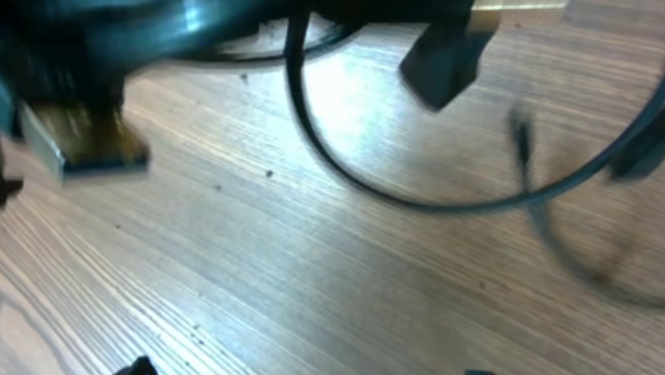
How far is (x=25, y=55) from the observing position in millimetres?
95

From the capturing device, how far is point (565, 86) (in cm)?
26.4

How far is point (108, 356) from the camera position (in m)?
0.40

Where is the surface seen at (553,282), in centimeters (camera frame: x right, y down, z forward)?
(11.5, 5.0, 25.3)

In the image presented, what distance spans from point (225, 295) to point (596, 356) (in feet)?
0.78

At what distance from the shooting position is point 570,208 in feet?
0.83

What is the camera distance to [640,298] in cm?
23.5

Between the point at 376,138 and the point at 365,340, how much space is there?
0.13 m

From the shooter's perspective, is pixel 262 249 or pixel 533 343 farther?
pixel 262 249

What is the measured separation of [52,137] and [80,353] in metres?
0.39

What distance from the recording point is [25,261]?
0.47 m

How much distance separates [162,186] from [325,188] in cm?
15.2

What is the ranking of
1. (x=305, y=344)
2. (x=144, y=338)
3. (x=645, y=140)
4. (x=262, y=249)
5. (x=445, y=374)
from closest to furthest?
(x=645, y=140) → (x=445, y=374) → (x=305, y=344) → (x=262, y=249) → (x=144, y=338)

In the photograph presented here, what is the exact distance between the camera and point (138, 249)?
0.40 meters

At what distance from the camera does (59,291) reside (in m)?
0.44

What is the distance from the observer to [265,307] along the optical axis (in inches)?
13.03

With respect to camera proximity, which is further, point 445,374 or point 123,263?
point 123,263

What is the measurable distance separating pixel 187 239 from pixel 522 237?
0.24 metres

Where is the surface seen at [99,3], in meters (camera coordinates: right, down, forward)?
(-0.044, -0.035, 0.092)

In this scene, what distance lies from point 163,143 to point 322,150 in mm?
155

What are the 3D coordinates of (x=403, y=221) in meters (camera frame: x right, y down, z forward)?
(0.043, 0.021, 0.294)

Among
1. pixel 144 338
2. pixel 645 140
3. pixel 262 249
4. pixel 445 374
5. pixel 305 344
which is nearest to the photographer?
pixel 645 140

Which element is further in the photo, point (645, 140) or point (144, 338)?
point (144, 338)
